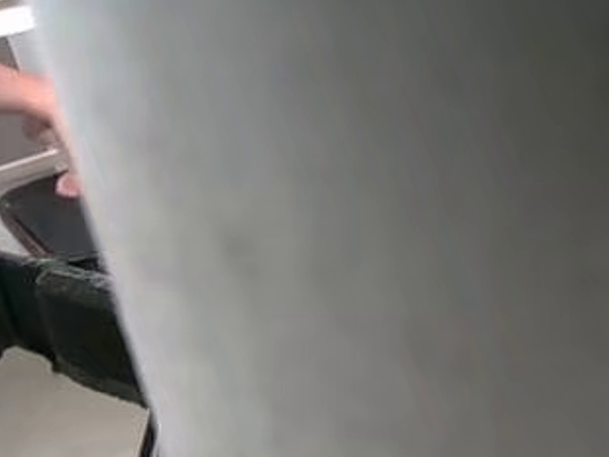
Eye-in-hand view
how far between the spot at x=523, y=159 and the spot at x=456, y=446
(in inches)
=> approximately 0.8 inches
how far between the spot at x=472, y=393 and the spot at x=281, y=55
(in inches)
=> approximately 0.9 inches
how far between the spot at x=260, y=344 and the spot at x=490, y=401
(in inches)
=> approximately 0.6 inches
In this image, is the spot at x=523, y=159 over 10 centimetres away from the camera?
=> no
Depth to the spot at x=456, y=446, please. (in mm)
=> approximately 49 millimetres
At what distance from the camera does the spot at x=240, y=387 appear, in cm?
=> approximately 5.4 centimetres
